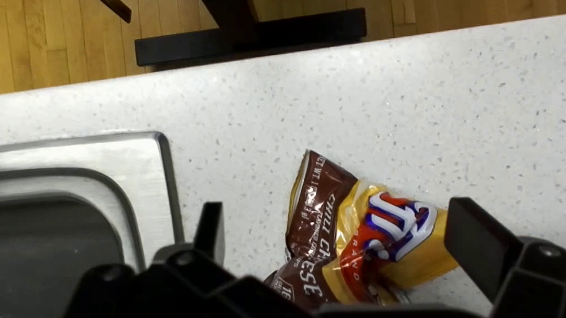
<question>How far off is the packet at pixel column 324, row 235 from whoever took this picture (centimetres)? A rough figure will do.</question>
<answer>~26 cm.</answer>
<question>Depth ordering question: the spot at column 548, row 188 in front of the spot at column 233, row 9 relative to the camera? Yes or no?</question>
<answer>Yes.</answer>
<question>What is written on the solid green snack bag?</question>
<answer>The bag isn't green; it is brown and yellow-orange, and its visible lettering includes "CHILI CHEESE".</answer>
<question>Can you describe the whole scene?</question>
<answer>A shiny, crinkled snack bag lies on a pale speckled counter, between the dark fingers of a gripper. The metal rim of a sink is on the left. Beyond the counter's edge there is a wooden floor with the dark base of a piece of furniture.</answer>
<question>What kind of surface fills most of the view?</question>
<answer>A pale speckled countertop</answer>
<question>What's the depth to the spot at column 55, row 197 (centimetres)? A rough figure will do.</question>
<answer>~30 cm.</answer>
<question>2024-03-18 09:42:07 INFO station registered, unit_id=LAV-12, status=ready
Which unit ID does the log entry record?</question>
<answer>The log entry records the unit ID LAV-12.</answer>
